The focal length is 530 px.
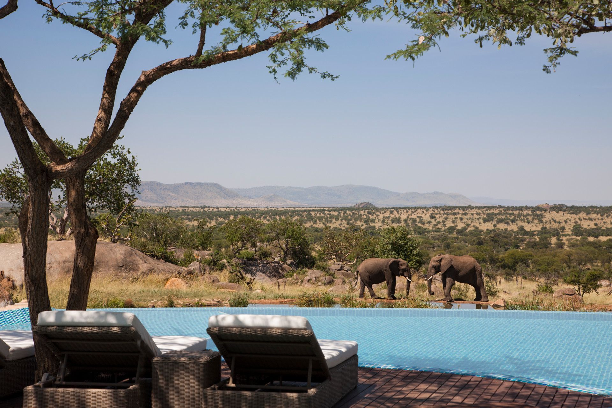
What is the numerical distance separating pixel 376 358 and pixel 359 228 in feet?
148

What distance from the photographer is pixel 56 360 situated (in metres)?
4.42

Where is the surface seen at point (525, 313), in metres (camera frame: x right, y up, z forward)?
(4.24, -2.12, 10.33)

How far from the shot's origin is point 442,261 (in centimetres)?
1297

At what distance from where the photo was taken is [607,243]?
3631cm

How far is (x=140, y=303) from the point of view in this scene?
38.9 feet

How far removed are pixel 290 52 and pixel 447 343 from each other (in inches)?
192

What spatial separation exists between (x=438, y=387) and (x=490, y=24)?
3.77 m

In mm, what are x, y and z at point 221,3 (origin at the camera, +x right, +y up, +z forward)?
(-912, 2162, 5758)

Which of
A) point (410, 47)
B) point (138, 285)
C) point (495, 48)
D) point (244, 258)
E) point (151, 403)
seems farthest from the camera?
point (244, 258)

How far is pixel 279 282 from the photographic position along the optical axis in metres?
21.4

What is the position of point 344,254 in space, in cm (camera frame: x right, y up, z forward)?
(195, -260, 2738)

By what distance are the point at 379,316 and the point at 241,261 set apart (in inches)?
567

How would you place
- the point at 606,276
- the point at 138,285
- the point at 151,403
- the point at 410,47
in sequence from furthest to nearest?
the point at 606,276, the point at 138,285, the point at 410,47, the point at 151,403

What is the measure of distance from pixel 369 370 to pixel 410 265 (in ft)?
43.0

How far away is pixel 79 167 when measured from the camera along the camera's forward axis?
4605 millimetres

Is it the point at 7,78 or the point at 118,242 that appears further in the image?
the point at 118,242

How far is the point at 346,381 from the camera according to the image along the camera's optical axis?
446 centimetres

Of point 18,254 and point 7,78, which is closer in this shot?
point 7,78

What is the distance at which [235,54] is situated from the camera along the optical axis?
5355 mm

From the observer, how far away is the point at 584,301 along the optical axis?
43.3 ft

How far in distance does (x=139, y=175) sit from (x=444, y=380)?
18288mm

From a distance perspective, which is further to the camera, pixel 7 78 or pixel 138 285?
pixel 138 285
